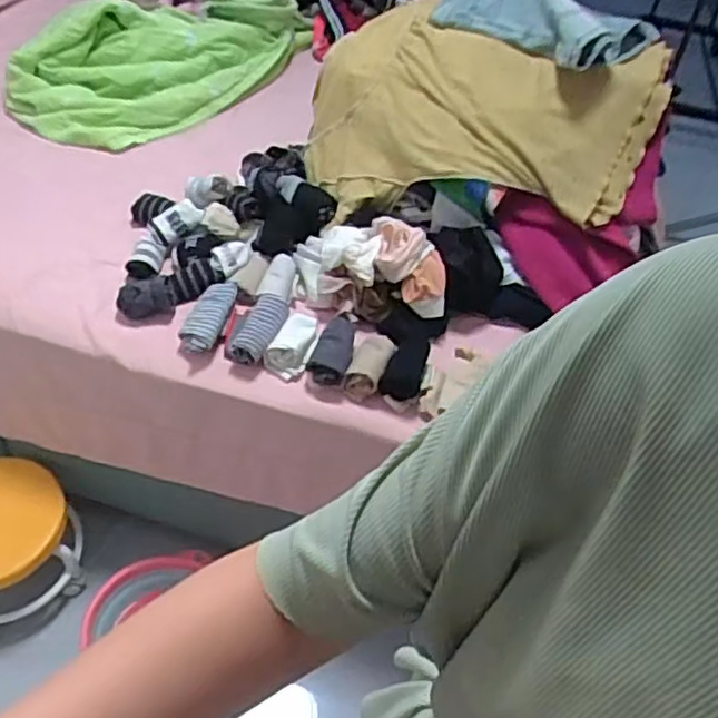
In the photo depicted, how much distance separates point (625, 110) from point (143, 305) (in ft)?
2.765

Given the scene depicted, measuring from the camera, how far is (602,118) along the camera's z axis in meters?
1.205

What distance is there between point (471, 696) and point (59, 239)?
1274 mm

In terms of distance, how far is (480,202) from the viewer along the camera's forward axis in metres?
1.205

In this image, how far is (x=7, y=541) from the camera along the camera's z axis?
1.319 meters

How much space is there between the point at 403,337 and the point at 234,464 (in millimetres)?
343

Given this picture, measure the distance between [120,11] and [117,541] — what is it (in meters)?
1.137

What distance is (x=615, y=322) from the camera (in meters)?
0.259

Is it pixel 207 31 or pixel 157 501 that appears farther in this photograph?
pixel 207 31

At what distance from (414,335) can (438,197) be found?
0.237 metres

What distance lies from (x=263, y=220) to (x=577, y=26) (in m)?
0.597

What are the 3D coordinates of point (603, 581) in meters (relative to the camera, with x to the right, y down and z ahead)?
(0.086, 0.078, 0.262)

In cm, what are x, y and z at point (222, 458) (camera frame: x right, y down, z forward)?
(-22.3, 16.1, 119.9)

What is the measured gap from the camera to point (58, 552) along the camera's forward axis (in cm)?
136.1

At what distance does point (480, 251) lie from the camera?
121.5 centimetres

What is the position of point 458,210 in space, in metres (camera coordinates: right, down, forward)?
(0.161, -0.242, 1.200)

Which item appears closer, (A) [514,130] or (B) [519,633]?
(B) [519,633]

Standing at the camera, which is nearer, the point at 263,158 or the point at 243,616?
the point at 243,616

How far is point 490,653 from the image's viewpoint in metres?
0.313

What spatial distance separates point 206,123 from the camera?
1.622m

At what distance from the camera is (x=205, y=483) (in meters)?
1.273

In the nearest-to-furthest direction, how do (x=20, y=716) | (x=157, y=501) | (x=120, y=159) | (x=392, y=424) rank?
(x=20, y=716)
(x=392, y=424)
(x=157, y=501)
(x=120, y=159)

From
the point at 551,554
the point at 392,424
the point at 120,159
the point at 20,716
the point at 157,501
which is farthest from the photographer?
the point at 120,159
